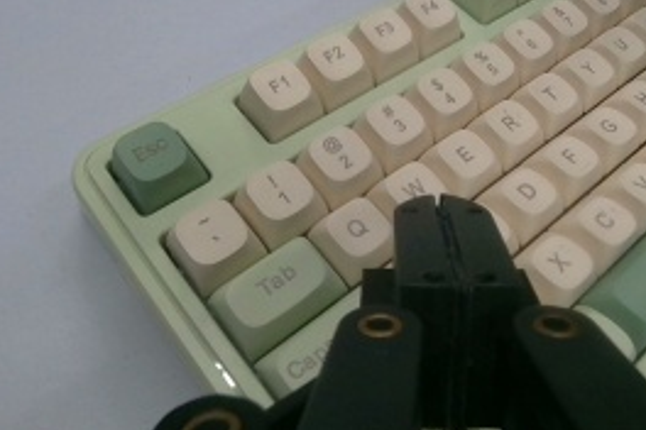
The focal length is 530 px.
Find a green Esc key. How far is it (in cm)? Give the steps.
Location: (155, 167)
Edges: (132, 133), (175, 196)
Size in the image = sqrt((175 - 132)^2 + (196 - 133)^2) = 76 px
Actual size: about 1.8 cm
Distance = focal length * actual size / size in the image = 530 * 1.8 / 76 = 12.6 cm
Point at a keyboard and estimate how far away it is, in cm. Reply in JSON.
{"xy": [556, 89], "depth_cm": 16.1}
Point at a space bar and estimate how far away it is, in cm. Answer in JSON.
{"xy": [639, 294], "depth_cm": 12.9}
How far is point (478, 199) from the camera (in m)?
0.141
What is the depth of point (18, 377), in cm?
13.5
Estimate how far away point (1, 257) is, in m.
0.153
